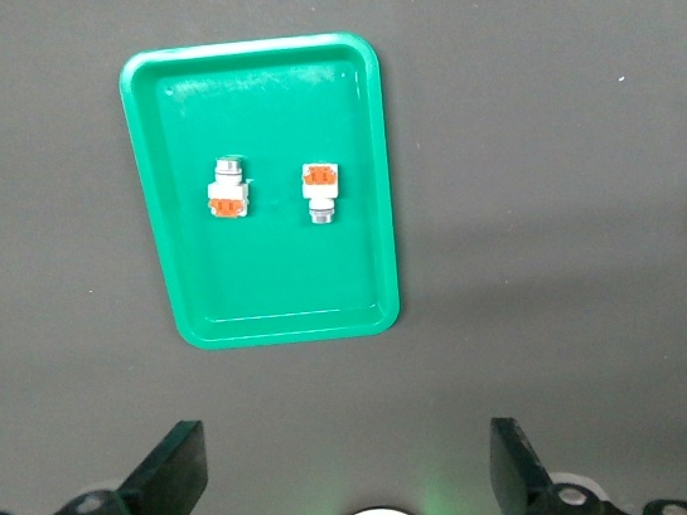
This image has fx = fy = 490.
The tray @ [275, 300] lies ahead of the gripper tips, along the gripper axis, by 43.1 cm.
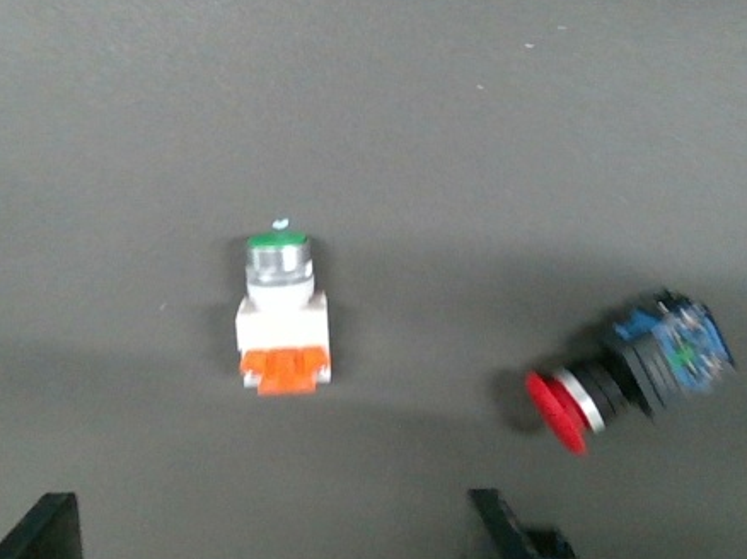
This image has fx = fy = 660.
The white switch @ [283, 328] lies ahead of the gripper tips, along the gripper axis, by 10.6 cm.
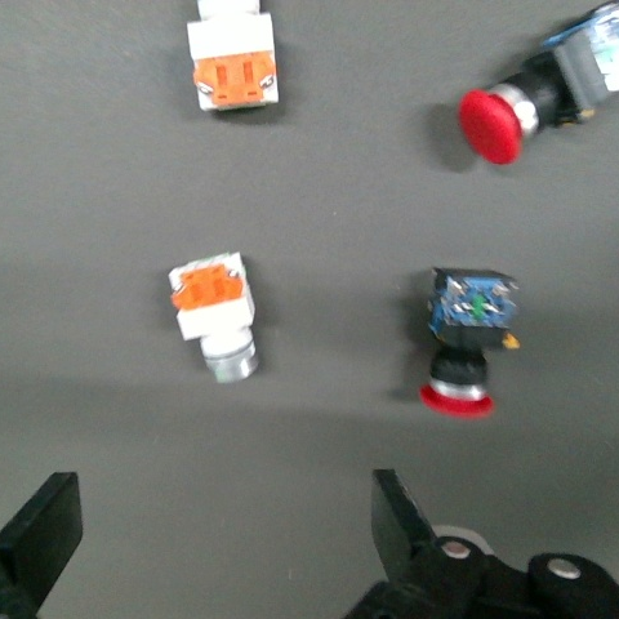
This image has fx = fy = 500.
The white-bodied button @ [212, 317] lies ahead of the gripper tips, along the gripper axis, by 9.3 cm.
